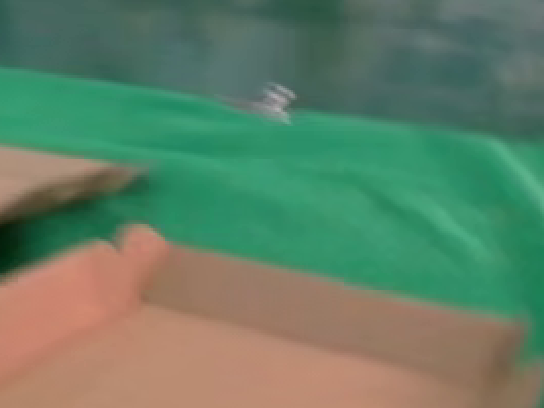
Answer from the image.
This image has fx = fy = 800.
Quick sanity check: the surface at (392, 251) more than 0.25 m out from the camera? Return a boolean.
True

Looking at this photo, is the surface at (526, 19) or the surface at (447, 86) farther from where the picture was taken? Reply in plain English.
The farther one is the surface at (526, 19).

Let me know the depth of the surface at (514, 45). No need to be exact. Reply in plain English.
Looks like 3.2 m.

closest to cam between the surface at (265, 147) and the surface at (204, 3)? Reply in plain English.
That would be the surface at (265, 147).

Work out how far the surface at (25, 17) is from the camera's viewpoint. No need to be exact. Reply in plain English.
Maybe 3.6 m.

